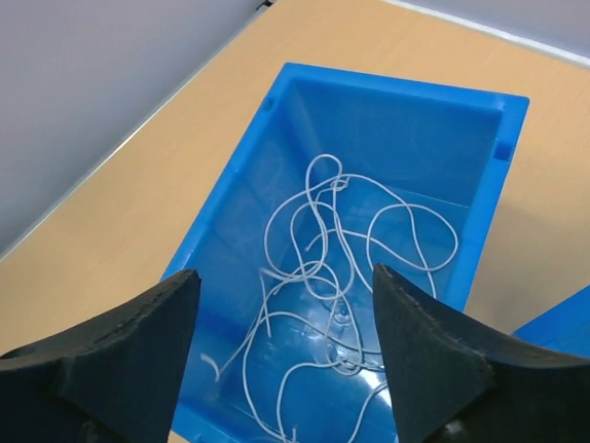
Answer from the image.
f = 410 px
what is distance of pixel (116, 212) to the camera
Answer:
40.2cm.
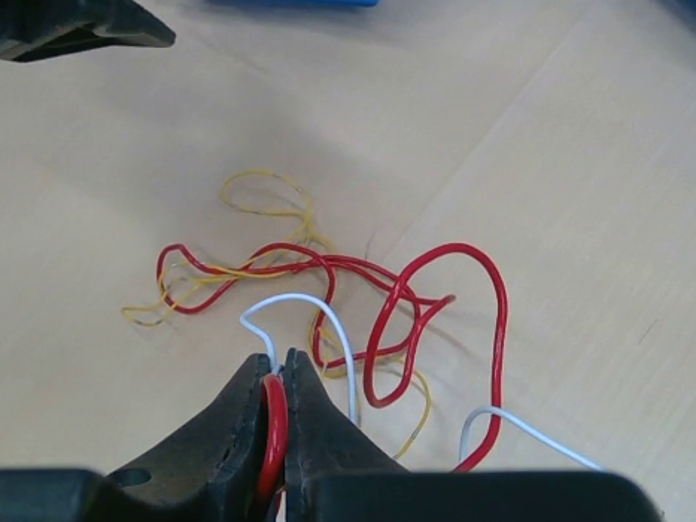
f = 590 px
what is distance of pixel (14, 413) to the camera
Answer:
28.7cm.
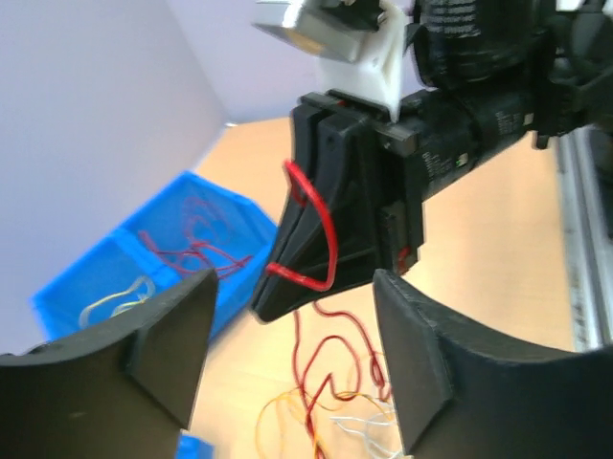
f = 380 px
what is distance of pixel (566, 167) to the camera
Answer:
50.1cm.
